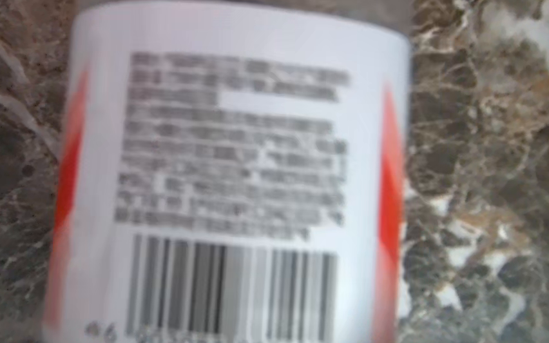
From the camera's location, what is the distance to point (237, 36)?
6.0cm

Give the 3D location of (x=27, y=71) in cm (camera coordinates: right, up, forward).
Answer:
(-7.1, 2.7, 11.4)

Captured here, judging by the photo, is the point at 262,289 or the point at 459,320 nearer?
the point at 262,289

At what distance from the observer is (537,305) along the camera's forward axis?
0.134m

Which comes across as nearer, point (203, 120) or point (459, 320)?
point (203, 120)

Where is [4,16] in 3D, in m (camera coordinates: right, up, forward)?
(-0.078, 0.042, 0.112)

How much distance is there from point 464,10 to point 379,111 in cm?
8.2

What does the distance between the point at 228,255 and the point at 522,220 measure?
0.104 meters

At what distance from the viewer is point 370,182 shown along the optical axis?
67mm

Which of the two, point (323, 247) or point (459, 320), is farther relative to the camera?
point (459, 320)

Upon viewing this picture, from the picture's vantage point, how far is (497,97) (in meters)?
0.133

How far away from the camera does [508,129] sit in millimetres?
133

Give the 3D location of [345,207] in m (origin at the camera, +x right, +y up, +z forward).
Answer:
(0.009, -0.004, 0.064)

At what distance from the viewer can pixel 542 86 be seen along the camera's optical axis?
0.135 m

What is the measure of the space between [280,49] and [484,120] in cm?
9.1

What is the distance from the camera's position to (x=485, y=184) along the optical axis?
0.434 feet

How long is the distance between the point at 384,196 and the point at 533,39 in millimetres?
94

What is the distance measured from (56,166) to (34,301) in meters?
0.035

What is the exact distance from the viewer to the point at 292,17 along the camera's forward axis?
6.2cm

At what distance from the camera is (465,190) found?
131mm
